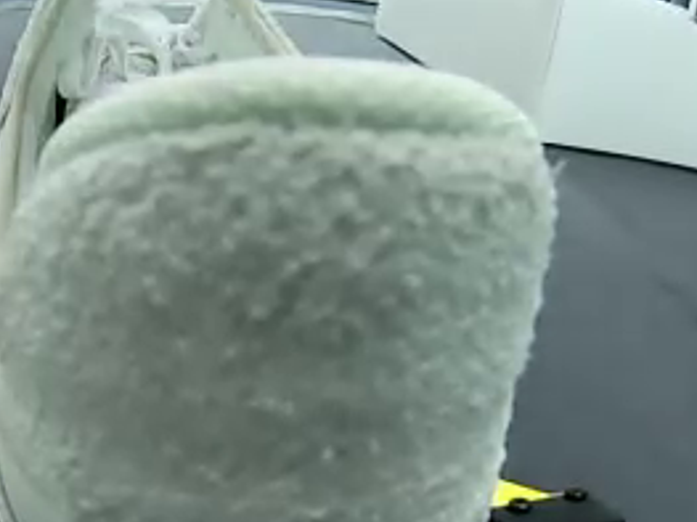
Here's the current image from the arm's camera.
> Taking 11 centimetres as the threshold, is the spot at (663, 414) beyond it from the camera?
Yes
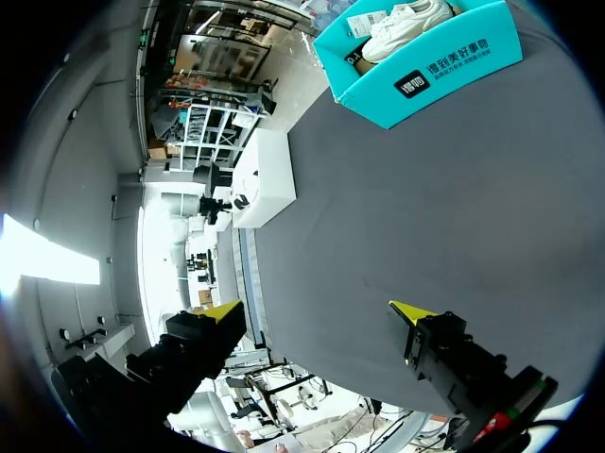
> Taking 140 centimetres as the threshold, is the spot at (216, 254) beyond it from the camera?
Yes
